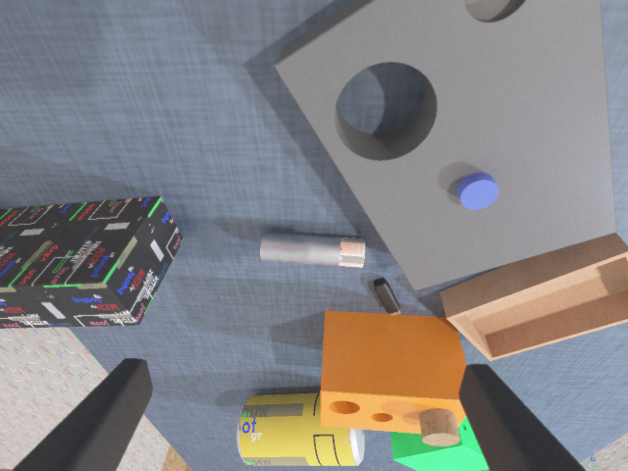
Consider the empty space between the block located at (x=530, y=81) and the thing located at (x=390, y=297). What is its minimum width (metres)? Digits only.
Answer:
0.02
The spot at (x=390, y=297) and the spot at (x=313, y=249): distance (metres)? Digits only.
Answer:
0.08
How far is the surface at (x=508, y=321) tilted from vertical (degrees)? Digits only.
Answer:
90
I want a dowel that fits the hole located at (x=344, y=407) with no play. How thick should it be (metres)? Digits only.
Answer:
0.02
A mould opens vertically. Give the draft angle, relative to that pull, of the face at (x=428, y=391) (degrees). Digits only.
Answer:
0
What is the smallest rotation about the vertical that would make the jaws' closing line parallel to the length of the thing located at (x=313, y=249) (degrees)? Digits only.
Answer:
0
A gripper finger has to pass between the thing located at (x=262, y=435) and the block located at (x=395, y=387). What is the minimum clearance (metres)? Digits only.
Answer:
0.05
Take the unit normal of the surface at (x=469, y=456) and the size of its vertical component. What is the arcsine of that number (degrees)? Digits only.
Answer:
89
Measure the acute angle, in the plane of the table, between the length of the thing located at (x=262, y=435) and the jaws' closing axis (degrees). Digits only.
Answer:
16
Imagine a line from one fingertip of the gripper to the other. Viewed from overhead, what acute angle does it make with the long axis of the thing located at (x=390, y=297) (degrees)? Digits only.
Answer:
63
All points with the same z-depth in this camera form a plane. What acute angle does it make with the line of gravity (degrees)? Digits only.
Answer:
48
